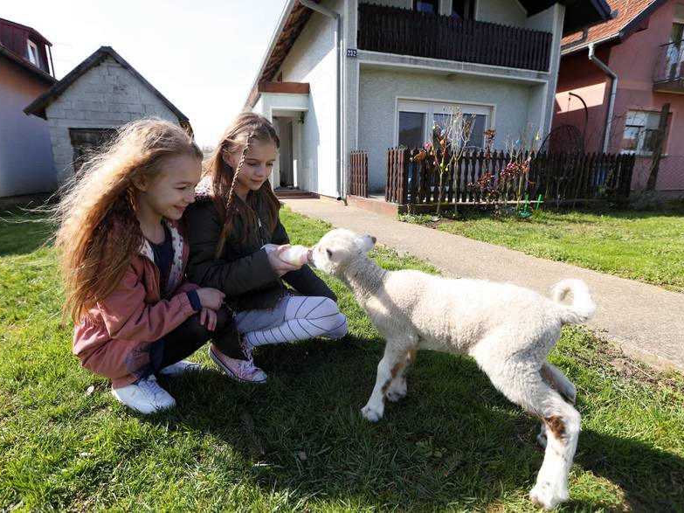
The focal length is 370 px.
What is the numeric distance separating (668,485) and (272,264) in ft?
7.27

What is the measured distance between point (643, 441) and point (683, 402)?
54 centimetres

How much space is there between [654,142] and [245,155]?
18684 millimetres

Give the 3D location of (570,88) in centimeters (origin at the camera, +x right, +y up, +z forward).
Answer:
(917, 674, 1514)

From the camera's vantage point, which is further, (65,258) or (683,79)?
(683,79)

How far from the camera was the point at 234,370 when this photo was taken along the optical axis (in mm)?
2460

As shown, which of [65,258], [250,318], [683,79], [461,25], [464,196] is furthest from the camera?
[683,79]

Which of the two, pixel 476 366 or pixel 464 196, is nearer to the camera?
pixel 476 366

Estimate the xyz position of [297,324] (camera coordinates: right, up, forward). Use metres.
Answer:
(-0.31, -0.47, 2.55)

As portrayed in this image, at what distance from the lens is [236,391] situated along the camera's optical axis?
7.60 feet

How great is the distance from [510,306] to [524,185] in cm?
883

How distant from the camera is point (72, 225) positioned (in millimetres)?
1942

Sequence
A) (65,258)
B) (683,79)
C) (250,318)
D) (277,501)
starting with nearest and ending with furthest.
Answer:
(277,501) < (65,258) < (250,318) < (683,79)

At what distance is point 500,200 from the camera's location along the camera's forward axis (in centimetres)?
922

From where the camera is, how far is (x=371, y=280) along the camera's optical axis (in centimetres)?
227

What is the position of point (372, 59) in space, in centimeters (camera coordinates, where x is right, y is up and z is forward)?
(86, 561, 1056)

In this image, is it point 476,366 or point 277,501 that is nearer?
point 277,501

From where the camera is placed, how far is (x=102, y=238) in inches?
74.3

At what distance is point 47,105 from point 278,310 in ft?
42.7

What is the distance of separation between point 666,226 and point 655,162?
28.1 ft

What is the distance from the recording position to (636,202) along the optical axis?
10771 millimetres

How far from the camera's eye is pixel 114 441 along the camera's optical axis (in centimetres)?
191

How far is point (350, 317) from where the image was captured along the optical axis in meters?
3.32
